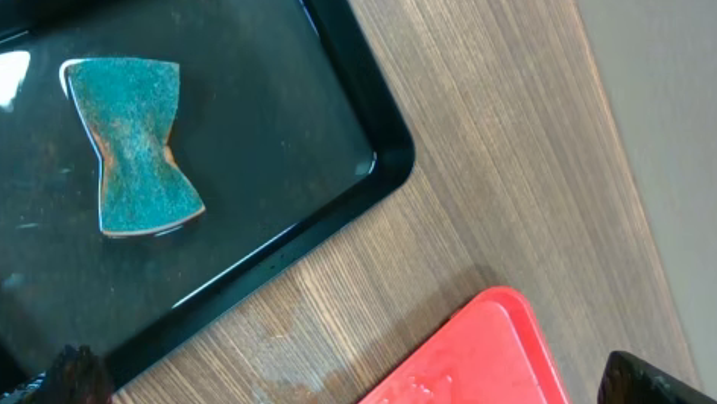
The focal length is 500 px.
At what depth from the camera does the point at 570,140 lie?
47.9 cm

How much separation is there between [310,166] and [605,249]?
0.346m

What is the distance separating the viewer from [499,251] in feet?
1.421

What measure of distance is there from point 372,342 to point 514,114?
234 mm

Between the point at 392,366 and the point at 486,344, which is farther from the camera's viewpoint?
the point at 486,344

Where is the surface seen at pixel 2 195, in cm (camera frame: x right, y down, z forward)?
(-18.5, -0.4, 25.2)

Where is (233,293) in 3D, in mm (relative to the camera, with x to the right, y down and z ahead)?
(-77, 57, 304)

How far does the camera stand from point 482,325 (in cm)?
42.1

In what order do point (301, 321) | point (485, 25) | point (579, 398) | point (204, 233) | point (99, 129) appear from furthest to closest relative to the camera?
point (579, 398) → point (485, 25) → point (301, 321) → point (204, 233) → point (99, 129)

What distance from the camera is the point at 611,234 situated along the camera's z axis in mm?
516

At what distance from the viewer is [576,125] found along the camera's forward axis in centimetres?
48.4

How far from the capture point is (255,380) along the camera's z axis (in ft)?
1.060

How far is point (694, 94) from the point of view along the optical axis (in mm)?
444

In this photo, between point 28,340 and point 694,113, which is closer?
point 28,340

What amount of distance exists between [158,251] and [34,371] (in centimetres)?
8.9

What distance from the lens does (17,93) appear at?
255mm

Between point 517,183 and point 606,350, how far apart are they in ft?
0.728

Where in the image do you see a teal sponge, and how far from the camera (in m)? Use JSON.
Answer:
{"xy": [140, 166], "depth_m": 0.256}

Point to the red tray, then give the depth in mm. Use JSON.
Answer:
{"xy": [477, 401], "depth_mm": 421}
